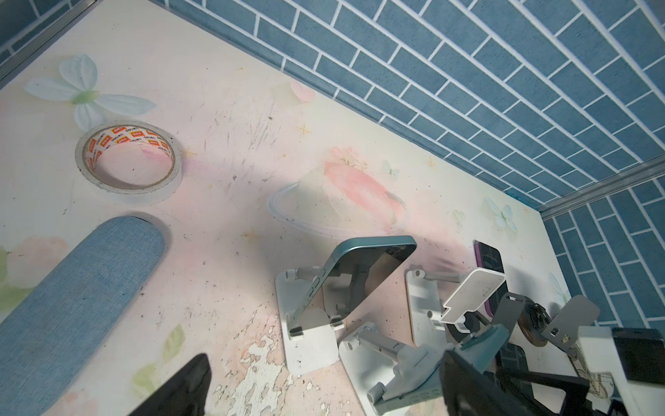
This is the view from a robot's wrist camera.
1. Picture a shutter sliding down over the image from the top. Which gets covered first: the tape roll or the phone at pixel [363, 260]?
The tape roll
2. In Hebrew reading order, which of the tape roll or the phone would be read last?
The tape roll
3. Gust hitting the tape roll on its centre-facing side: would it move right or left in the photo?
Left
